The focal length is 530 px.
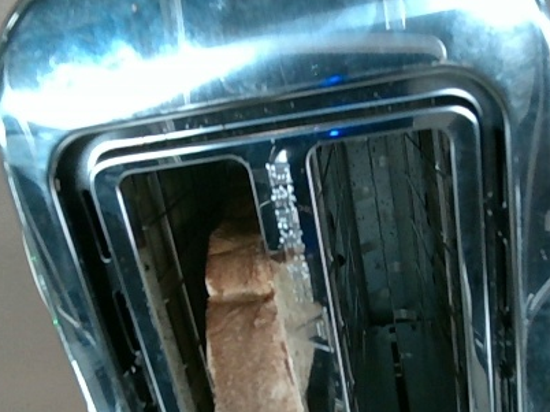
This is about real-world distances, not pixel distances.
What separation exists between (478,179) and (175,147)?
77mm

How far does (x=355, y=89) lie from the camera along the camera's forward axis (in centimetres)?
12.7

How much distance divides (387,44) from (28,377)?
0.378 meters

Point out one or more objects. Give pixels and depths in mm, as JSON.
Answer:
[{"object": "bread slice", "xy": [262, 392], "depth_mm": 116}]

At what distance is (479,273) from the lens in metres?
0.139

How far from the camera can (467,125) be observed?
0.418 ft

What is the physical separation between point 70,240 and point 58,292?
0.058 feet

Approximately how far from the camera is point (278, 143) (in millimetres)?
133

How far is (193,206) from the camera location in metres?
0.171

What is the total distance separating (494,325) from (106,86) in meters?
0.120

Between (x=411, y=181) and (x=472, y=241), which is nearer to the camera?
(x=472, y=241)

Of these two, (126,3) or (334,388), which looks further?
(334,388)

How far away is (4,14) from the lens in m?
0.321

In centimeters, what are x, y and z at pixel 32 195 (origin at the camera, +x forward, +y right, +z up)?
(14.8, -6.5, 0.3)

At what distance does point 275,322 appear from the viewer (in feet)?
0.414

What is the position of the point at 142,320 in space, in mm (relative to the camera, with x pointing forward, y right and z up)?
(154, -38, -33)

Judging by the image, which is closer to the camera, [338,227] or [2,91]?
[2,91]

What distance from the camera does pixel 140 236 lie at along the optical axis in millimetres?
150
